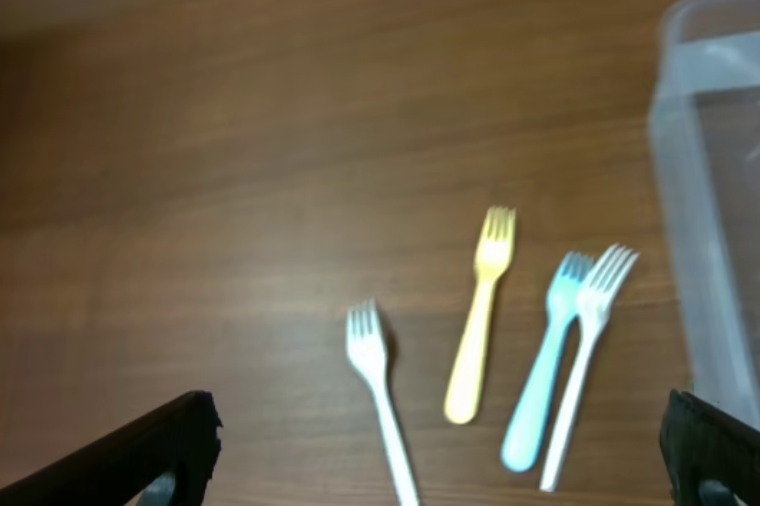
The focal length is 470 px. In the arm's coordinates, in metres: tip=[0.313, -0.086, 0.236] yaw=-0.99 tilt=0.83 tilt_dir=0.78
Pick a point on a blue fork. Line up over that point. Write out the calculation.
Blue fork: at (541, 364)
Spot straight below the gripper: (511, 418)
Error right in the picture ≈ 0.022 m
Error up in the picture ≈ 0.035 m
Picture right, in the arm's axes = (cos(yaw), sin(yaw)) = (cos(-0.99), sin(-0.99)) = (0.549, -0.836)
Picture up, in the arm's axes = (-sin(yaw), cos(yaw)) = (0.836, 0.549)
Move = error right * picture right + error up * picture up = 0.022 * (0.549, -0.836) + 0.035 * (0.836, 0.549) = (0.041, 0.001) m
Target = tip + move = (0.313, -0.086) + (0.041, 0.001) = (0.354, -0.085) m
Length of the move = sqrt(0.041^2 + 0.001^2) = 0.041 m
Lined up before the move (within 0.02 m)? 0.041 >= 0.02, so no
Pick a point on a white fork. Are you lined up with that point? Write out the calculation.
White fork: at (377, 399)
Spot straight below the gripper: (511, 418)
Error right in the picture ≈ -0.096 m
Error up in the picture ≈ 0.012 m
Picture right, in the arm's axes = (cos(yaw), sin(yaw)) = (cos(-0.99), sin(-0.99)) = (0.549, -0.836)
Picture up, in the arm's axes = (-sin(yaw), cos(yaw)) = (0.836, 0.549)
Move = error right * picture right + error up * picture up = -0.096 * (0.549, -0.836) + 0.012 * (0.836, 0.549) = (-0.043, 0.087) m
Target = tip + move = (0.313, -0.086) + (-0.043, 0.087) = (0.270, 0.001) m
Length of the move = sqrt((-0.043)^2 + 0.087^2) = 0.097 m
Lined up (within 0.02 m)? 0.097 >= 0.02, so no
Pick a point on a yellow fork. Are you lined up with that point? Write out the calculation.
Yellow fork: at (482, 318)
Spot straight below the gripper: (511, 418)
Error right in the picture ≈ -0.019 m
Error up in the picture ≈ 0.068 m
Picture right, in the arm's axes = (cos(yaw), sin(yaw)) = (cos(-0.99), sin(-0.99)) = (0.549, -0.836)
Picture up, in the arm's axes = (-sin(yaw), cos(yaw)) = (0.836, 0.549)
Move = error right * picture right + error up * picture up = -0.019 * (0.549, -0.836) + 0.068 * (0.836, 0.549) = (0.046, 0.053) m
Target = tip + move = (0.313, -0.086) + (0.046, 0.053) = (0.359, -0.033) m
Length of the move = sqrt(0.046^2 + 0.053^2) = 0.070 m
Lined up (within 0.02 m)? 0.070 >= 0.02, so no
